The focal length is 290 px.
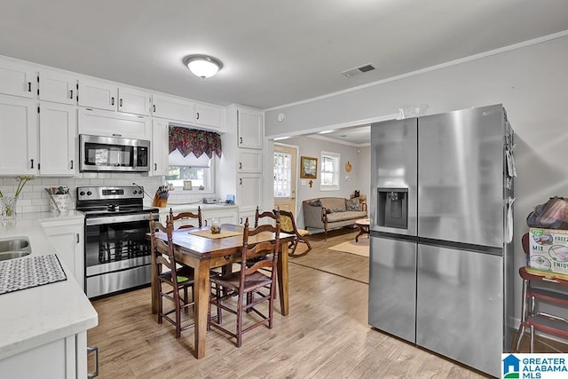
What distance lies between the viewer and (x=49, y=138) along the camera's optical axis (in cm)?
312

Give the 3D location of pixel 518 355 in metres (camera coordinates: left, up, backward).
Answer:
(-1.61, -1.14, -2.02)

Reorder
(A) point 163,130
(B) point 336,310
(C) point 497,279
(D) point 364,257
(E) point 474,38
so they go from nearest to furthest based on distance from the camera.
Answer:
(C) point 497,279
(E) point 474,38
(B) point 336,310
(A) point 163,130
(D) point 364,257

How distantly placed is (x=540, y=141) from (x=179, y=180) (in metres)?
4.28

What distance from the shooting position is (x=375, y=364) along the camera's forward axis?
2105 mm

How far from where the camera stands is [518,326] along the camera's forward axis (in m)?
2.54

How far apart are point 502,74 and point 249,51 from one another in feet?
7.45

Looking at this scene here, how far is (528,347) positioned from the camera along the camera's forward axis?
90.7 inches

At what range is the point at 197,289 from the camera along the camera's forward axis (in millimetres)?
2158

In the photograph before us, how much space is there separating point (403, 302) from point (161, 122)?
139 inches

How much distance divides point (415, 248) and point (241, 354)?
1548 millimetres

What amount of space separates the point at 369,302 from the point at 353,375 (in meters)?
0.70

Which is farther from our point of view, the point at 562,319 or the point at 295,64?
the point at 295,64

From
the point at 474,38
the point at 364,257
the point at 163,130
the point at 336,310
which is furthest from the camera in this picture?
the point at 364,257

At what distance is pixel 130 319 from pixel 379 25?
329 cm

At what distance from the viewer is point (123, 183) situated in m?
3.86

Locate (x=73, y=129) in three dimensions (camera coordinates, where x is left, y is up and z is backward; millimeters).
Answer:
(2332, 668, -3262)

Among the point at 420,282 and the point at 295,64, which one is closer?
the point at 420,282

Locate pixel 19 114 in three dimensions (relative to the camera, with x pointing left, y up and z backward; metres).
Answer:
(2.63, 0.75, -2.93)

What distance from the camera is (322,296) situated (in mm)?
3330

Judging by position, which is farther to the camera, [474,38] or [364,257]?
[364,257]

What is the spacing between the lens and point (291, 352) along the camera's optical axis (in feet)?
7.31

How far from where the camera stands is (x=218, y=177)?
4875 millimetres
